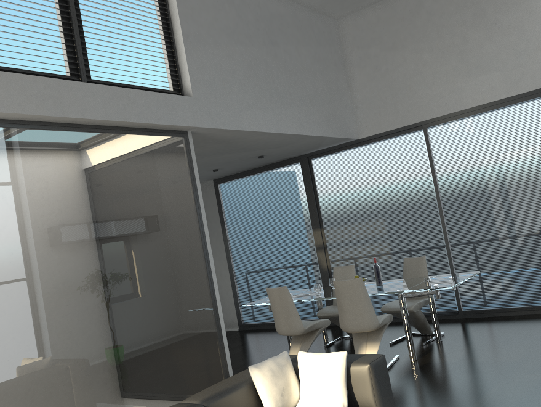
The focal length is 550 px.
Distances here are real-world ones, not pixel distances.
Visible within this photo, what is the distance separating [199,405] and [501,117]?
17.7 feet

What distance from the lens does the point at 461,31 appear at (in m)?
7.01

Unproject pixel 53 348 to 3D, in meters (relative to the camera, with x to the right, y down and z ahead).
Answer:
(-1.57, 1.05, 3.98)

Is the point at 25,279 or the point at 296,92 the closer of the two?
the point at 25,279

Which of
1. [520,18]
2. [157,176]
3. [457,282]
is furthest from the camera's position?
[520,18]

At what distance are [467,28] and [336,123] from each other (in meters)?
2.06

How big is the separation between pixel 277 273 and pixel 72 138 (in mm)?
5236

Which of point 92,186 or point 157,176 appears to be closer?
point 92,186

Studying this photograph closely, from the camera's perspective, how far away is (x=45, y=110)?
409 centimetres

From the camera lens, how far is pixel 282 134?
6512mm

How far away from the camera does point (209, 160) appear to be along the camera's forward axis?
749cm

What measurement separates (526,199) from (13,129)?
569 cm

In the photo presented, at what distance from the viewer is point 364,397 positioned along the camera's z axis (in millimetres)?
3347

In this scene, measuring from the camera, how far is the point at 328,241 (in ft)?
27.6

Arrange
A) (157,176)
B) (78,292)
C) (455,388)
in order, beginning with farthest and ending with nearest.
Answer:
(157,176), (455,388), (78,292)

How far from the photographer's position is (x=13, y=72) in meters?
4.11

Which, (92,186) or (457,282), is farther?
(457,282)

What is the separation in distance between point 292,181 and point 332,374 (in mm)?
5558

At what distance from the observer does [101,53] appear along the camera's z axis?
15.7ft

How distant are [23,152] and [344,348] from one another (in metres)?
4.42

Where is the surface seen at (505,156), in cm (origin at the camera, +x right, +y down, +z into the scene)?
(295, -59, 677)

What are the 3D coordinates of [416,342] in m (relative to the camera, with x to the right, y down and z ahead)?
(1.72, 1.63, 6.36)

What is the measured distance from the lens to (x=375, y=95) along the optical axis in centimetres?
778
